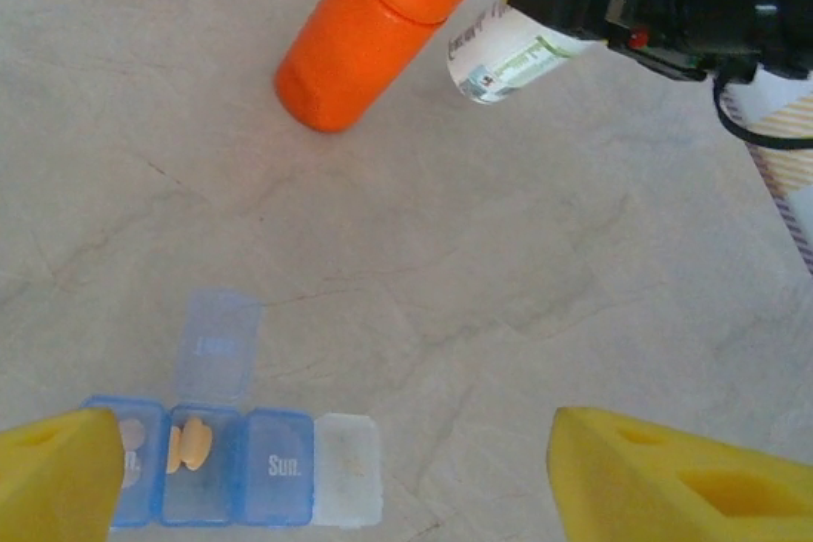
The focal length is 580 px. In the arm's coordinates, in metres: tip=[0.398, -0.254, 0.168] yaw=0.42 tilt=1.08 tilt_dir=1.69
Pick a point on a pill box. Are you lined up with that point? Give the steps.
Pill box: at (273, 470)
Going straight down, the gripper lands at: (144, 505)
Gap right in the image ≈ 0.043 m
Gap up in the image ≈ 0.014 m
Image right, in the arm's axes = (cos(yaw), sin(yaw)) = (cos(0.42), sin(0.42)) = (0.913, 0.408)
Image up, in the arm's axes = (-sin(yaw), cos(yaw)) = (-0.408, 0.913)
Move = gap right × image right + gap up × image up = 0.043 × (0.913, 0.408) + 0.014 × (-0.408, 0.913) = (0.034, 0.030) m
Target = tip + move = (0.398, -0.254) + (0.034, 0.030) = (0.432, -0.224) m
Distance to move = √(0.034² + 0.030²) = 0.045 m
Lined up (within 0.02 m)? 0.045 ≥ 0.02, so no
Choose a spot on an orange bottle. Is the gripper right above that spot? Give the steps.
Orange bottle: at (373, 18)
Going straight down, the gripper lands at: (144, 505)
Gap right in the image ≈ 0.050 m
Gap up in the image ≈ 0.187 m
Image right, in the arm's axes = (cos(yaw), sin(yaw)) = (cos(0.42), sin(0.42)) = (0.913, 0.408)
Image up, in the arm's axes = (-sin(yaw), cos(yaw)) = (-0.408, 0.913)
Move = gap right × image right + gap up × image up = 0.050 × (0.913, 0.408) + 0.187 × (-0.408, 0.913) = (-0.031, 0.191) m
Target = tip + move = (0.398, -0.254) + (-0.031, 0.191) = (0.367, -0.063) m
Distance to move = √((-0.031)² + 0.191²) = 0.193 m
Lined up (within 0.02 m)? 0.193 ≥ 0.02, so no
